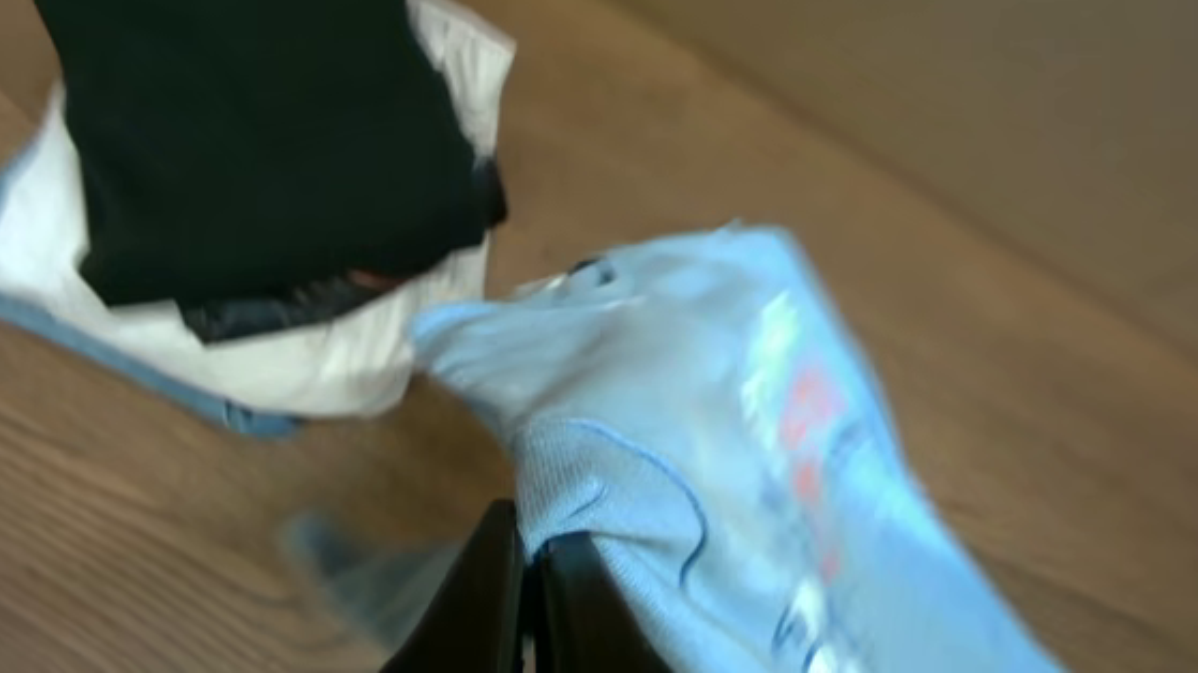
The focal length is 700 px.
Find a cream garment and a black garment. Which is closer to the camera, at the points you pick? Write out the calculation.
Cream garment: pixel (328, 369), depth ~ 39.7 cm
Black garment: pixel (277, 155), depth ~ 36.1 cm
Depths: 36.1 < 39.7
Closer to the camera: black garment
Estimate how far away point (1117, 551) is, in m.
0.524
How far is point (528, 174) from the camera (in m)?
0.545
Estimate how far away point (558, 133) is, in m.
0.566
